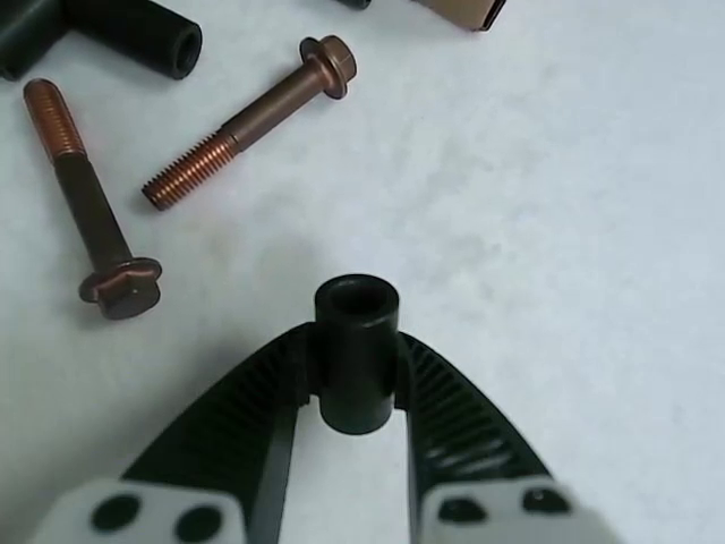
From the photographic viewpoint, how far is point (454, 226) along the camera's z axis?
16.6cm

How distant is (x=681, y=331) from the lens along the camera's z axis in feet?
0.56

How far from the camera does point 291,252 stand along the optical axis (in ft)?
0.51

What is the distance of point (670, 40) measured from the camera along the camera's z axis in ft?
0.67

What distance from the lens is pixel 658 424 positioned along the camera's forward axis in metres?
0.16

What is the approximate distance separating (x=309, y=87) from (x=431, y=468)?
12.0 cm

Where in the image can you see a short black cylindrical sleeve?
(357,309)

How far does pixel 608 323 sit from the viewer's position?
0.547 feet

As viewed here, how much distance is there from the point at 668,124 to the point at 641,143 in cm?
1.6

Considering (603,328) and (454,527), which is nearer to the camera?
(454,527)

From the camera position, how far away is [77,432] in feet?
0.43

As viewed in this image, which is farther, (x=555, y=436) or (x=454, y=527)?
(x=555, y=436)

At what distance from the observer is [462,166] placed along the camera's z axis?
173 mm

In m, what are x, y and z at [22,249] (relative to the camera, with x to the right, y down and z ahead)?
(-0.097, -0.006, 0.141)

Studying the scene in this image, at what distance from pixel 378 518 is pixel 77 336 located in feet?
0.31

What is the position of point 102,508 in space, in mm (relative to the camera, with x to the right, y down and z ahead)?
(-38, 33, 72)
